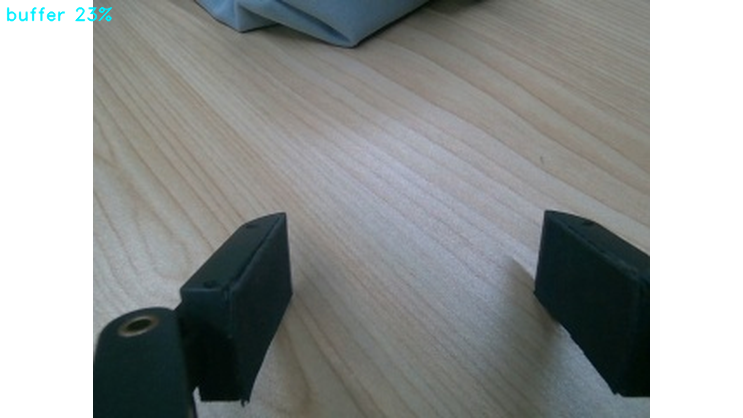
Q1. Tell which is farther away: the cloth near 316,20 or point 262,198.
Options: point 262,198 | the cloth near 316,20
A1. the cloth near 316,20

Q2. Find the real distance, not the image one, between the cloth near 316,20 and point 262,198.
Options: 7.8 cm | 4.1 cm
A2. 7.8 cm

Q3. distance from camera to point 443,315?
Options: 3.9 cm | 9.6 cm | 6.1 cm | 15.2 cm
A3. 9.6 cm

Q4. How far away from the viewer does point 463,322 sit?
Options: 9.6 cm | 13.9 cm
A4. 9.6 cm

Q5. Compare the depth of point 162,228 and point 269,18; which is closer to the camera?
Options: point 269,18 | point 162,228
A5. point 162,228

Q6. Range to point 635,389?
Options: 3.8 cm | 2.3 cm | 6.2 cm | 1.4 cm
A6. 6.2 cm

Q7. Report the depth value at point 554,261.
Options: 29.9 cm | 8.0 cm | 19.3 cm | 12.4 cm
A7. 8.0 cm

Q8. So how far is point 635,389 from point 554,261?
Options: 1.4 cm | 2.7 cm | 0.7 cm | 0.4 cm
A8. 2.7 cm

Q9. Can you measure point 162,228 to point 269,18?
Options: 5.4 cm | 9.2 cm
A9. 9.2 cm

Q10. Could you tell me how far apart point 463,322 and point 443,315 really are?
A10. 0.5 cm

